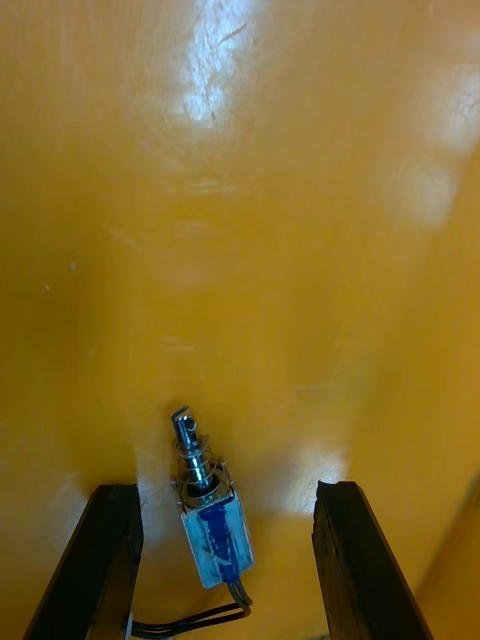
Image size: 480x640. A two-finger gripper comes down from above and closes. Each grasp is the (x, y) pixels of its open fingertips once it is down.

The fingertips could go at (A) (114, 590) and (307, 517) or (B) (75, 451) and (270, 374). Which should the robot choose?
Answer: A

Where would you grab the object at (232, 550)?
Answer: [[144, 539], [272, 486]]

